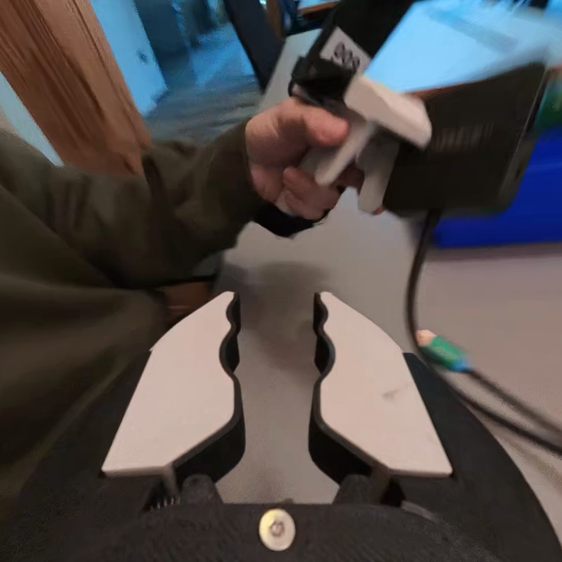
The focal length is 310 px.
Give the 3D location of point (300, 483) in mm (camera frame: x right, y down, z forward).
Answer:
(15, 160, 223)

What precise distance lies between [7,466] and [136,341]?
0.139m

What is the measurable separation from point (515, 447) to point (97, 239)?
0.429 meters

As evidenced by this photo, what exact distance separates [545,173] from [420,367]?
0.333 metres

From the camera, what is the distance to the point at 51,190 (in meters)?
0.329

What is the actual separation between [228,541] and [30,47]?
0.917m

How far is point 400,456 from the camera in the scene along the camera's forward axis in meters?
0.061

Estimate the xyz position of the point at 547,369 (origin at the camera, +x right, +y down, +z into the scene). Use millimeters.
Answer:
(230, 79, 262)

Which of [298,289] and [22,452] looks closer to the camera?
[22,452]

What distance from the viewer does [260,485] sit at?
225 mm

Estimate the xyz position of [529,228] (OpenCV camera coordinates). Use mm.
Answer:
(279, -54, 359)

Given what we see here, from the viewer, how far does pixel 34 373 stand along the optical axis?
232 mm

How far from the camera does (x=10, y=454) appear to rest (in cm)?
20.8

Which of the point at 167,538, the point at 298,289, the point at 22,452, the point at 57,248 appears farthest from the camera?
the point at 298,289

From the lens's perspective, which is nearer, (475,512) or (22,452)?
(475,512)

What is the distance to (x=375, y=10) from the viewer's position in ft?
0.795

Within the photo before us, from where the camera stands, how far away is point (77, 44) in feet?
2.239

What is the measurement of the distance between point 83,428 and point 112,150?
863mm

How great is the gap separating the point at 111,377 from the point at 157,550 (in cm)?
27.9

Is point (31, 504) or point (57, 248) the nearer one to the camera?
point (31, 504)

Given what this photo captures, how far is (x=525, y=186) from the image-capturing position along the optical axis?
32.3 cm

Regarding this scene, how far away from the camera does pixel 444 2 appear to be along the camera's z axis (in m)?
1.461

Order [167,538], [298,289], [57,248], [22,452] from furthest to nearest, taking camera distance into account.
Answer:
[298,289]
[57,248]
[22,452]
[167,538]
